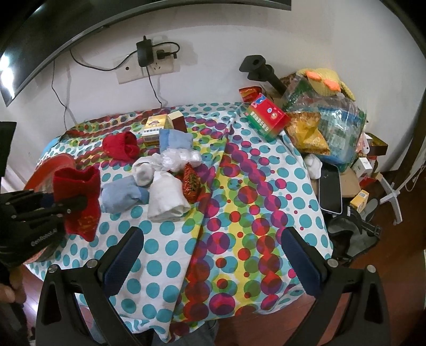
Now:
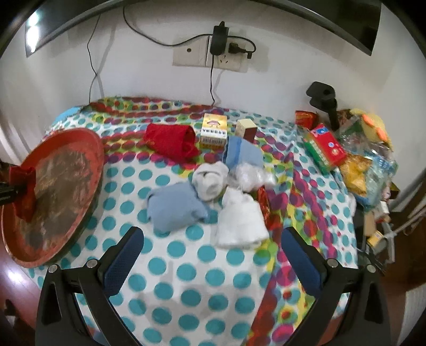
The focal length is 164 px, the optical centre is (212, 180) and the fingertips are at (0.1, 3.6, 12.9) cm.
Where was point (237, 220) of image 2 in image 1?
[155, 195]
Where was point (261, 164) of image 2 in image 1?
[190, 146]
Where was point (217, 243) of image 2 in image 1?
[148, 216]
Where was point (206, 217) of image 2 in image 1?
[140, 197]
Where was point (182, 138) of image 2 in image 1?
[124, 142]
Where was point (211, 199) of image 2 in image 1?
[147, 183]
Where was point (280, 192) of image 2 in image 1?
[211, 166]
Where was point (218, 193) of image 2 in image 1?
[151, 178]
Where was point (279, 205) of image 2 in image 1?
[207, 177]
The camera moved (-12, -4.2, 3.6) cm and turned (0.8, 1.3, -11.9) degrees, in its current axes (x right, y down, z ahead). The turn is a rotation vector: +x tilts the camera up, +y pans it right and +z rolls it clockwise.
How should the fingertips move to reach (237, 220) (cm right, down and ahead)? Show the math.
Match in image 1: (155, 195)
Lens distortion: small
Corrected for the turn = (155, 195) rotated by (-0.8, -1.3, 11.9) degrees = (149, 185)
Parallax in x = 149 - 237 = -88 px
Pixels from centre = 149 - 212 = -63 px
Depth = (focal length * move right - pixels from centre * move ahead) / parallax = (164 * (-12) - (-63) * 3.6) / (-88) = (-1968 - (-226.8)) / (-88) = -1741.2 / (-88) = 19.8 cm
Right of the camera: about 3.1 cm
Down from the camera: about 5.0 cm
From the fingertips = (right, down, depth) - fingertips = (3.1, 5.0, 19.8) - (0.1, 3.6, 12.9) = (3.0, 1.4, 6.9) cm
Is that point where the fingertips would close? no
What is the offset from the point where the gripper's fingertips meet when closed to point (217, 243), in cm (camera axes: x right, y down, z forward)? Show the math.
Match in image 1: (148, 216)
Lens distortion: too large to triangulate
Depth by eye: about 19.5 cm
Right of the camera: about 0.7 cm
Down from the camera: about 7.9 cm
From the fingertips = (right, down, depth) - fingertips = (0.7, 7.9, 19.5) - (0.1, 3.6, 12.9) = (0.6, 4.3, 6.6) cm
Is that point where the fingertips would close? no
